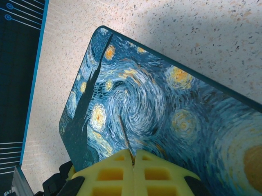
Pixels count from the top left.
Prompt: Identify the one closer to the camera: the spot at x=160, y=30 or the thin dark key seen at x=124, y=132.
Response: I'd say the thin dark key seen at x=124, y=132.

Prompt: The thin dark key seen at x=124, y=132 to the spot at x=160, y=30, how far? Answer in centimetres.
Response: approx 13.8 cm

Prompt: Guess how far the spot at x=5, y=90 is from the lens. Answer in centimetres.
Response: Somewhere near 54.5 cm.

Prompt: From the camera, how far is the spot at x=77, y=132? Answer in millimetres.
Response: I'd estimate 159 mm.

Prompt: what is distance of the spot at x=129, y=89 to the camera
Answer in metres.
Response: Estimated at 0.118 m.

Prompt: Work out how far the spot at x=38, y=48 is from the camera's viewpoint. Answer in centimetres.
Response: The spot at x=38, y=48 sits about 58.8 cm away.

